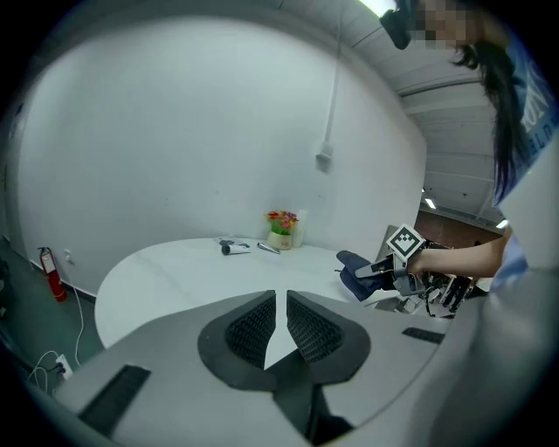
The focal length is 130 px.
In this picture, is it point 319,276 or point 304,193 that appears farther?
point 304,193

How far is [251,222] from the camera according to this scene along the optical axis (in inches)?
27.17

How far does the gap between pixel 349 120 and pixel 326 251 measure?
908 millimetres

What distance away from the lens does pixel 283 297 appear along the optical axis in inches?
13.46

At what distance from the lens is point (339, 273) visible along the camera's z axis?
54.1 centimetres

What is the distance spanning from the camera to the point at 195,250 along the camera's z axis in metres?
0.458

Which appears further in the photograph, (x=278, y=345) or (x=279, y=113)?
(x=279, y=113)

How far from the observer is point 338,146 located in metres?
0.732

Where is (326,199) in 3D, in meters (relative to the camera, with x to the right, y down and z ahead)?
(0.287, -0.167, 0.804)

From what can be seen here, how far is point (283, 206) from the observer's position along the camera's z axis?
2.377 ft

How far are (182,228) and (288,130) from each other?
75.0cm

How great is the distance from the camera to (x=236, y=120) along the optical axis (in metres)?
0.522

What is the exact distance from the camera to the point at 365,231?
102.6cm

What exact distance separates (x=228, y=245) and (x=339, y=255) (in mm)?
406

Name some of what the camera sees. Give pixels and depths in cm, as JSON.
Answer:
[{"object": "cloth", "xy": [350, 271], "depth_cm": 35.5}]

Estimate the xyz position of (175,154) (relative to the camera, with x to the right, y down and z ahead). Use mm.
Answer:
(-496, -337, 476)

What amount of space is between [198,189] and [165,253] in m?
0.332

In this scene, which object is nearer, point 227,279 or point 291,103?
point 227,279
